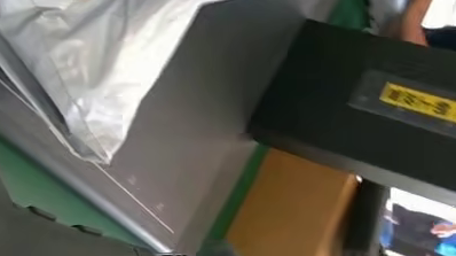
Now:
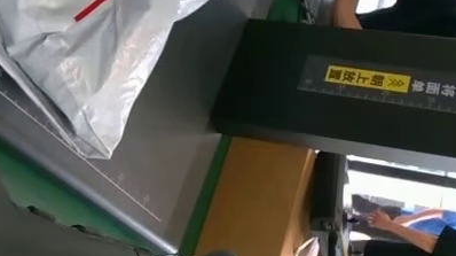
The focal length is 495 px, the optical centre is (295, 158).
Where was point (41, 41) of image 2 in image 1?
[35, 18]
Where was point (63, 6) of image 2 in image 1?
out of view
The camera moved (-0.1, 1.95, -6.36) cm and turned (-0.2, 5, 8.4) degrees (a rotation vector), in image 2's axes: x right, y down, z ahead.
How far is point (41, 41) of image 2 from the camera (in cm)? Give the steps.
In image 1: (35, 18)
Lens distortion: small
Corrected for the turn = (35, 18) rotated by (0.2, -5, -8.4) degrees = (-42, 53)
Shift in x = -42 − 41 = -83 px
Pixels from centre = -42 − 295 = -337 px
Depth = (focal length × move right − pixels from centre × move ahead) ÷ shift = (495 × (-0.1) − (-337) × (-6.36)) ÷ (-83) = (-49.5 − 2143.32) ÷ (-83) = -2192.82 ÷ (-83) = 26.4 cm
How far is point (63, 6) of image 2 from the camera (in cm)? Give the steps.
In image 1: out of view, so can't triangulate
Estimated depth ≈ 25.9 cm
